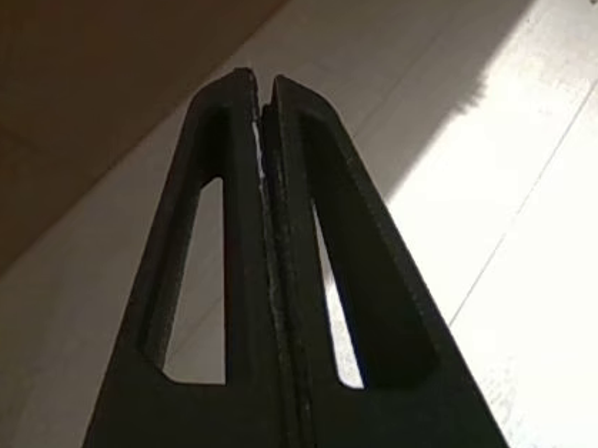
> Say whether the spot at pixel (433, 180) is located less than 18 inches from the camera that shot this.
no
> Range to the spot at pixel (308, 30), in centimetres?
118.5
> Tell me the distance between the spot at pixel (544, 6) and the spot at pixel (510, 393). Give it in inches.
23.2
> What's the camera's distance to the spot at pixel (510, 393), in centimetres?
88.8
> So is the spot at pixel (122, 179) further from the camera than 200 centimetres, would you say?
no
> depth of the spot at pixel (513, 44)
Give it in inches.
47.3
